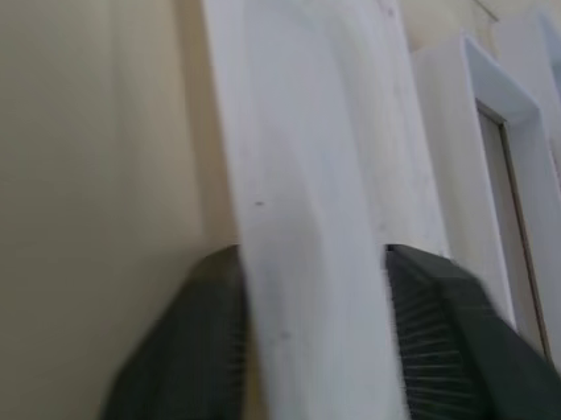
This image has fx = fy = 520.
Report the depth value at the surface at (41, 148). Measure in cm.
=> Roughly 8.6 cm.
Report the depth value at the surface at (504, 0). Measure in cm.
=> Roughly 36.3 cm.
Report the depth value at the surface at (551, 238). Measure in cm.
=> Roughly 25.3 cm.
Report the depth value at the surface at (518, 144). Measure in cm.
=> Roughly 27.4 cm.
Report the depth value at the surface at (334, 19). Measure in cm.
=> Roughly 17.0 cm.
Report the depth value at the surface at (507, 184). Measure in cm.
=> Roughly 26.6 cm.
